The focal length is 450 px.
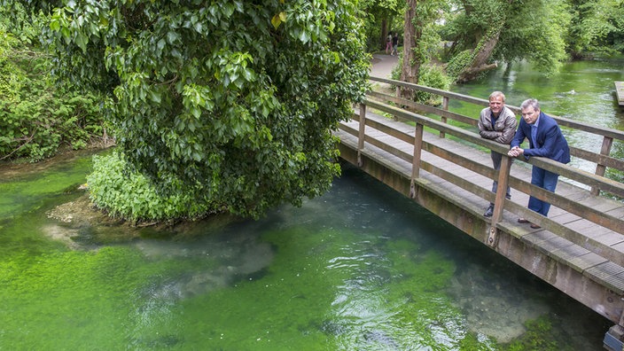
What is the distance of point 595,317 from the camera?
563cm

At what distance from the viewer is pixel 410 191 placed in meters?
7.31

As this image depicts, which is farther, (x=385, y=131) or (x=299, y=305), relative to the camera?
(x=385, y=131)

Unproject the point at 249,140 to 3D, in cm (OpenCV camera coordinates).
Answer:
(-72, -40, 521)

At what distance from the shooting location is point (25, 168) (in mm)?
11102

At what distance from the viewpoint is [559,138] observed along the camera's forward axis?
5.28 m

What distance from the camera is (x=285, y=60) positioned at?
207 inches

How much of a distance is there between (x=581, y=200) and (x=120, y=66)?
5.99 metres

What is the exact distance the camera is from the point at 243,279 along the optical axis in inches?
259

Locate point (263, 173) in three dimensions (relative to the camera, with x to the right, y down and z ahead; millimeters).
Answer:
(-618, -28, 5766)

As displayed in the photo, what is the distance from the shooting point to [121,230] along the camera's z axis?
800 cm

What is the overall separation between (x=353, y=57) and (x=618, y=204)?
13.5 ft

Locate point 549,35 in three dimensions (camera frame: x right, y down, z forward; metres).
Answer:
(10.96, -6.45, 20.83)

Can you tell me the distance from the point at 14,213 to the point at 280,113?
6.42 metres

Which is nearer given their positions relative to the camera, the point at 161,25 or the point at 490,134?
the point at 161,25

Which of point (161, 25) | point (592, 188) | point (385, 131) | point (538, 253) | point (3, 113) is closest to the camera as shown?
point (161, 25)

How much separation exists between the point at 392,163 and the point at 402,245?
1.44m

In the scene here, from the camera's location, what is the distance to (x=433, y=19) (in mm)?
15781

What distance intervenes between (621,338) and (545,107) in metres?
14.7

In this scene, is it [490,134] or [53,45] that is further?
[490,134]

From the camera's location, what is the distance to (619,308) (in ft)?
14.7

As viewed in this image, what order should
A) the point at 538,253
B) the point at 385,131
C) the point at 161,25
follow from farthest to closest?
the point at 385,131
the point at 538,253
the point at 161,25

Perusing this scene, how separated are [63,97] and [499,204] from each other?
11293 mm
